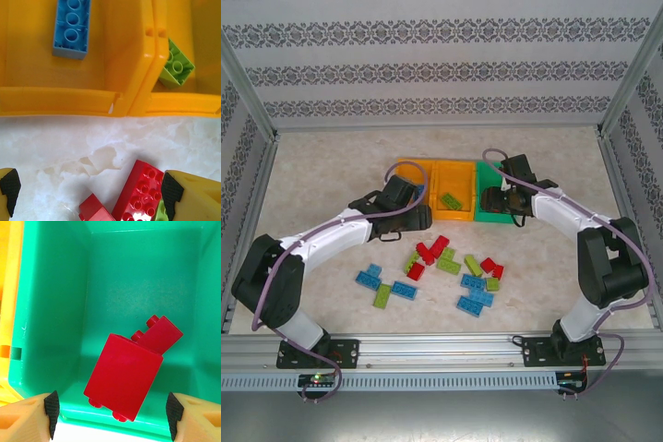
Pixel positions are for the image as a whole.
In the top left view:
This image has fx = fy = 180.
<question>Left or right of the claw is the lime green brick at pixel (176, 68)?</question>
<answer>Right.</answer>
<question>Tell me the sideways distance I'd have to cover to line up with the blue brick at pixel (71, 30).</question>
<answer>1.8 centimeters to the left.</answer>
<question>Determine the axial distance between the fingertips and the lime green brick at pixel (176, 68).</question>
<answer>Approximately 13.3 centimeters.</answer>
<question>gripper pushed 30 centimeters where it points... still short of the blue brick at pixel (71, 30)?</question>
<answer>Nope.</answer>
